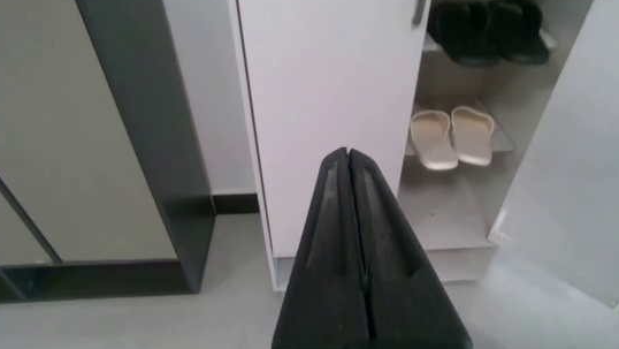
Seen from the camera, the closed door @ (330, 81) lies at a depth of 531 millimetres.
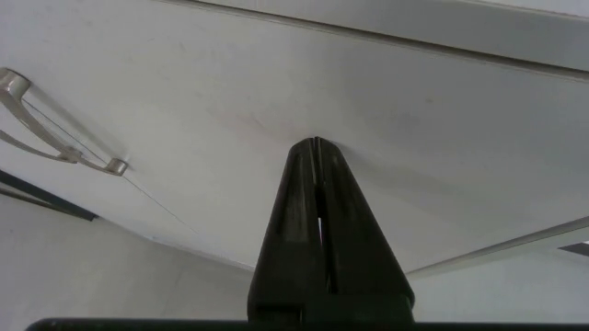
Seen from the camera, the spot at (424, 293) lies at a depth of 757 millimetres.
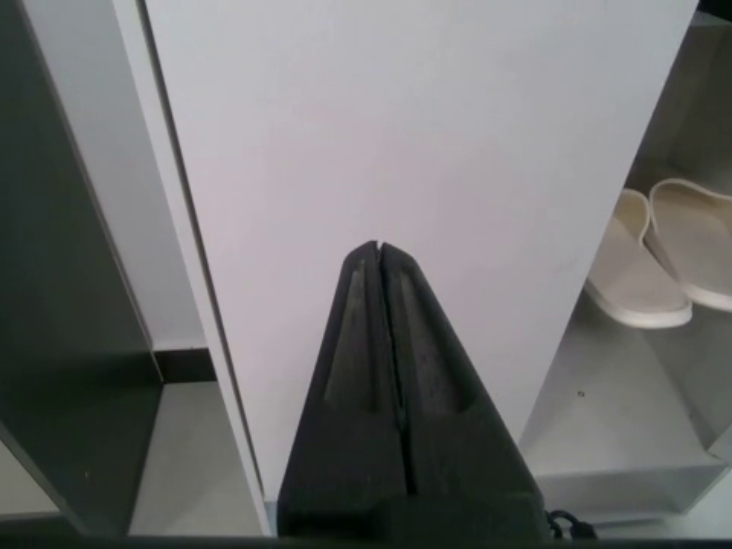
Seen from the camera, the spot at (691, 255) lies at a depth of 419 millimetres.
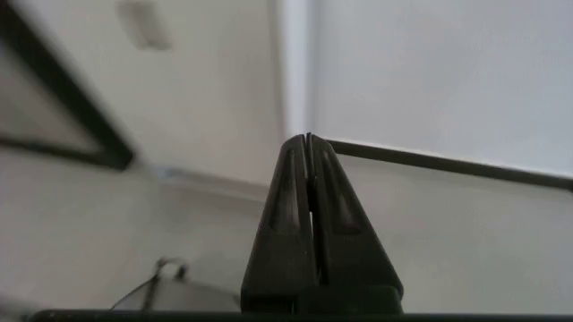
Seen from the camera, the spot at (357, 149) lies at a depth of 1123 millimetres.
